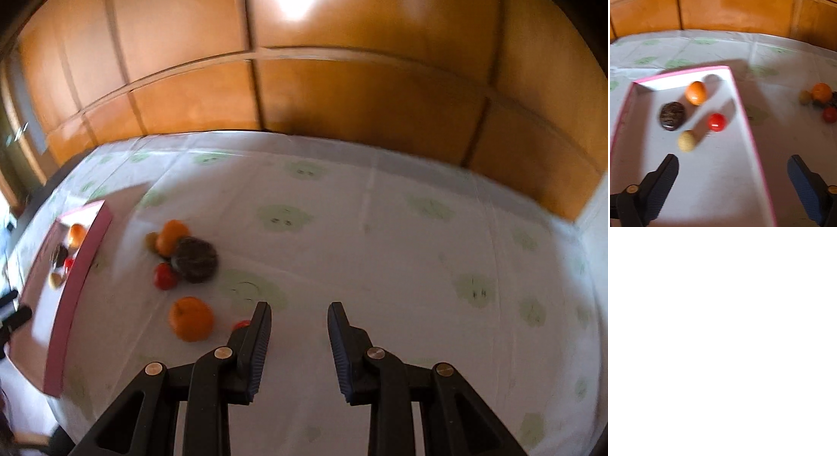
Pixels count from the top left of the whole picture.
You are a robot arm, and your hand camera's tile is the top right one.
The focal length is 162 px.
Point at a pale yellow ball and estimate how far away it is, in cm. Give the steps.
Location: (687, 141)
Opposite edges: (682, 132), (690, 151)
Size in the image = √((690 − 682)² + (151 − 132)²) = 21 px
True size ≈ 2.6 cm
Depth = focal length × true size ÷ size in the image = 162 × 2.6 ÷ 21 = 20.1 cm
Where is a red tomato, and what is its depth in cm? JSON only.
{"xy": [717, 122], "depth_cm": 21.0}
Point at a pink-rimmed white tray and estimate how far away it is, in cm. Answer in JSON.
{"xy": [716, 173], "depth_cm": 18.4}
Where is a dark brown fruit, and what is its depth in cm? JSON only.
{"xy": [672, 116], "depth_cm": 21.2}
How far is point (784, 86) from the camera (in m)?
0.296
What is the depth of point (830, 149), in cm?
21.0
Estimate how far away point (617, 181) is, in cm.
16.0
